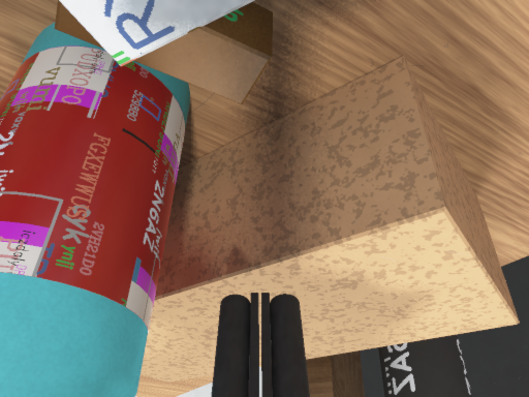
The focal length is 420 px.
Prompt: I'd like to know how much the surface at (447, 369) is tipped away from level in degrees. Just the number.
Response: 90

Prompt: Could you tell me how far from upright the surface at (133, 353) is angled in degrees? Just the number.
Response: 0

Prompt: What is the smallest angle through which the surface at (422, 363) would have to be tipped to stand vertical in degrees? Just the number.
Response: 0

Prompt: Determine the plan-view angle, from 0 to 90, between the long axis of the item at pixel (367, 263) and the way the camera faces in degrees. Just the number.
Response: 54

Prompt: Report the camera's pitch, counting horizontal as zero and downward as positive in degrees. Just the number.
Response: 36

